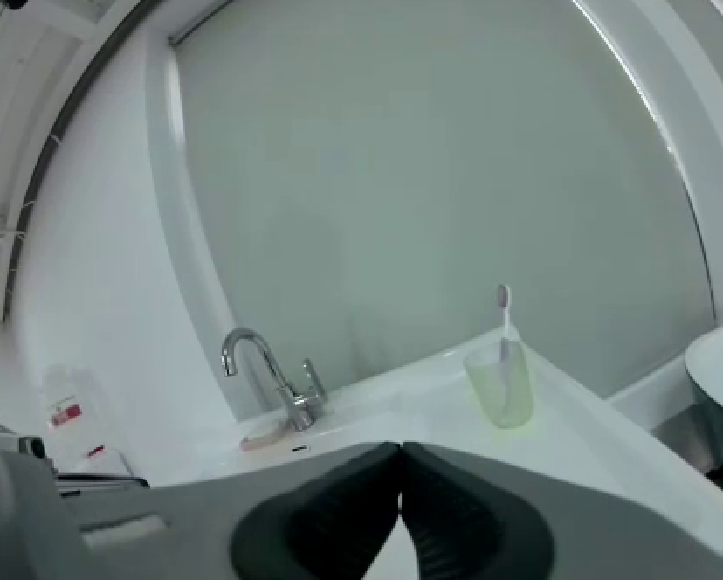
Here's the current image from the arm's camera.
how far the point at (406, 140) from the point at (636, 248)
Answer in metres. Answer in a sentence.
The 3D distance between the point at (406, 140) and the point at (636, 248) comes to 0.721 m.

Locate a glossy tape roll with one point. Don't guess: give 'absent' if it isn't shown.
absent

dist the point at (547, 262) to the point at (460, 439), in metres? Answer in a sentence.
Measured point to point, the point at (547, 262) and the point at (460, 439) are 0.525 m apart.

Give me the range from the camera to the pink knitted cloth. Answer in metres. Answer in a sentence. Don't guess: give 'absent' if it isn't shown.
absent

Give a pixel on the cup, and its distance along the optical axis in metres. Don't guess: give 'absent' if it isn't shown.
(503, 388), 0.276 m

